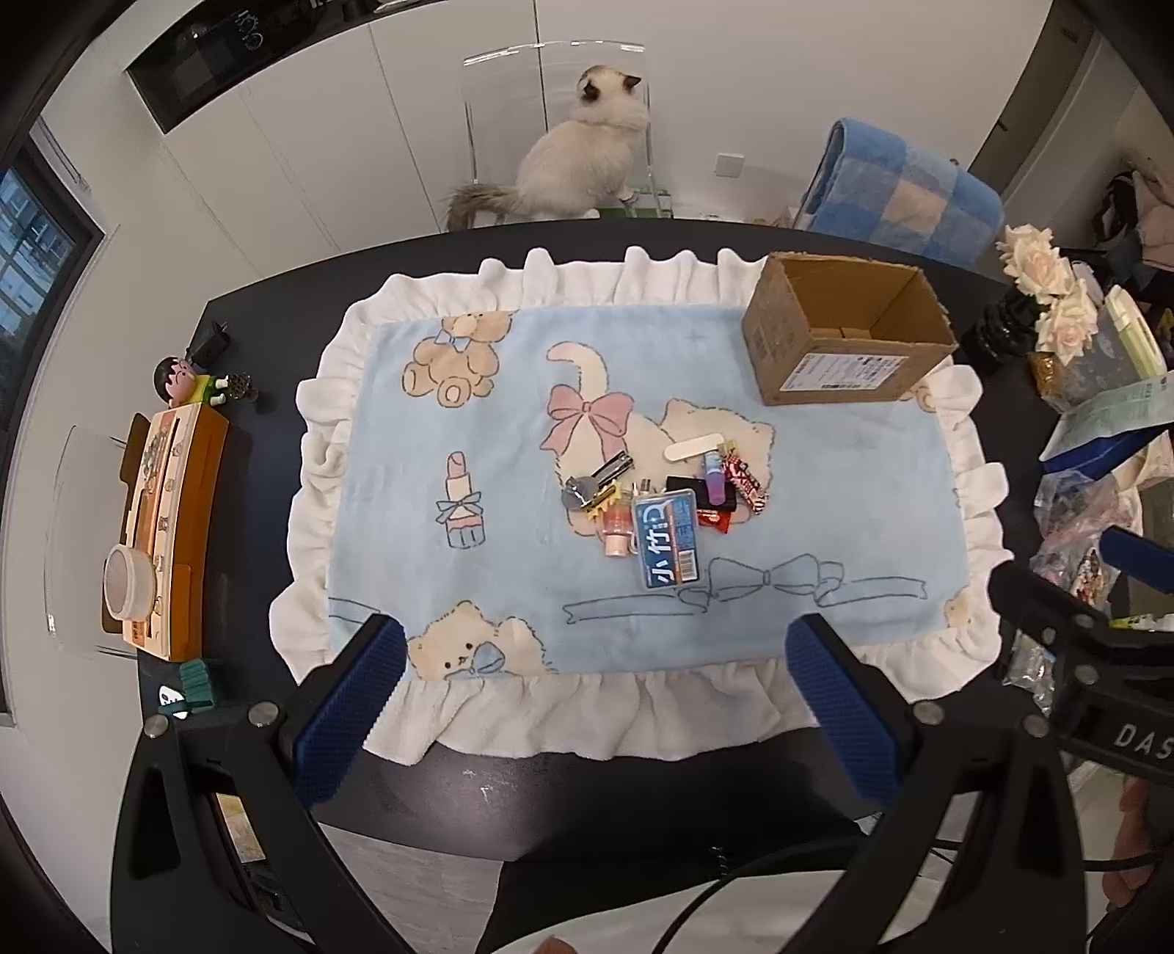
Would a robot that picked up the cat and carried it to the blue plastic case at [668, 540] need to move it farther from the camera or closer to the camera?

closer

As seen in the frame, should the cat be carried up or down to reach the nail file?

down

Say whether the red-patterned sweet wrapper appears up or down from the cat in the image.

down

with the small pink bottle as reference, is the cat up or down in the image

up

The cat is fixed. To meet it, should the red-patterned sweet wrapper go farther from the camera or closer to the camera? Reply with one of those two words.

farther

